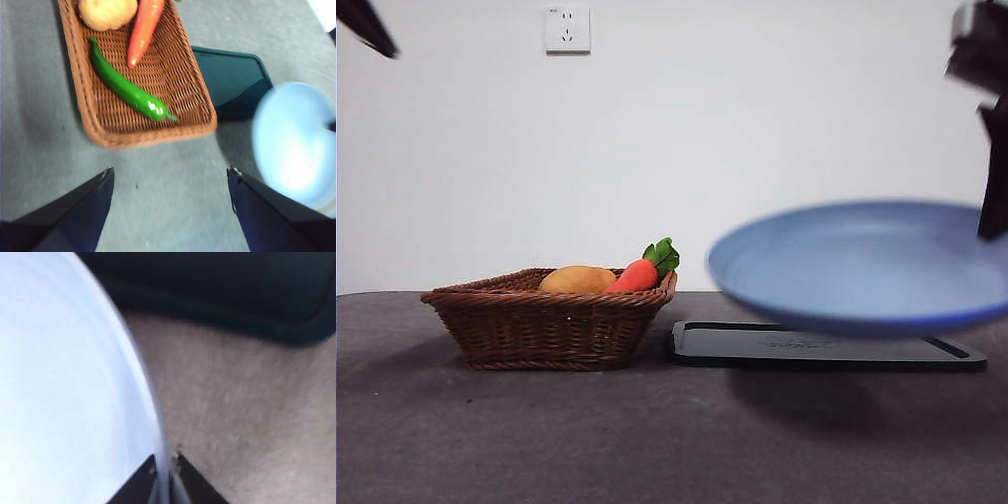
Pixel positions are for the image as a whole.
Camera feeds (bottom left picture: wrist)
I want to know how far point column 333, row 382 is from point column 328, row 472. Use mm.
49 mm
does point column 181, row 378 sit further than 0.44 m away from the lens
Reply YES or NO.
NO
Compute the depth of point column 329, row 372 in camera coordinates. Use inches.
8.7 in
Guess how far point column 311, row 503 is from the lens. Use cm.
21.8 cm
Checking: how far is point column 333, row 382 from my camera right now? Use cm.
22.0 cm
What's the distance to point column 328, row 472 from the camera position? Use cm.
21.7 cm
